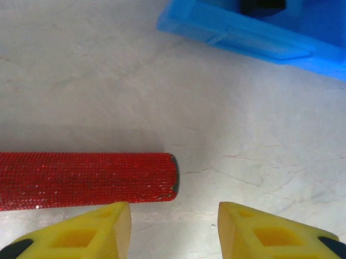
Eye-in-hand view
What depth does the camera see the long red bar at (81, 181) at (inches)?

6.1 in

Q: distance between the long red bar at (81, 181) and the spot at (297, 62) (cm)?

18.8 cm

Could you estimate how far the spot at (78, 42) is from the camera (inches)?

6.9 in

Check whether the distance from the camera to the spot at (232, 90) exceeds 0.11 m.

Yes

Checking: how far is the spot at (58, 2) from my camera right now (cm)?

16.7 cm

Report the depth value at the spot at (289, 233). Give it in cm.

6.7 cm

